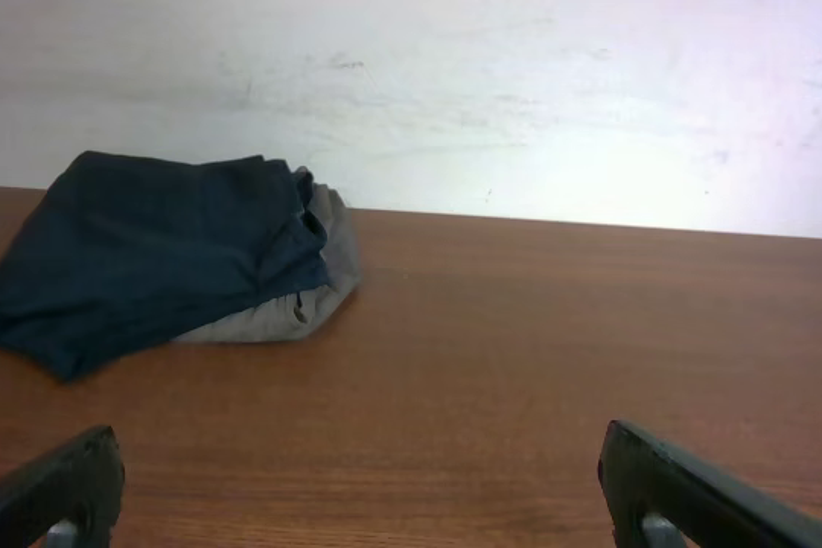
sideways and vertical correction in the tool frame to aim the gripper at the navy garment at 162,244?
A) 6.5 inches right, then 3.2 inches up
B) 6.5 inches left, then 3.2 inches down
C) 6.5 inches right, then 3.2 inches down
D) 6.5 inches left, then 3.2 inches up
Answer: B
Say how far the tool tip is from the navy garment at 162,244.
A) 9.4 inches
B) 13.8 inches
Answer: B
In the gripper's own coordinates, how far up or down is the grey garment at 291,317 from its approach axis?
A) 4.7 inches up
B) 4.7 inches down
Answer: B
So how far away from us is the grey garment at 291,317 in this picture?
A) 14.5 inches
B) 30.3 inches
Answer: A
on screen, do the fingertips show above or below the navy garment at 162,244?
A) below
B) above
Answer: A
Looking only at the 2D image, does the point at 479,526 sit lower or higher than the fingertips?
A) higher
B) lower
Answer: B
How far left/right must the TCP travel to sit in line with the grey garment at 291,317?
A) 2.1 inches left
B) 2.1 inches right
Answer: A
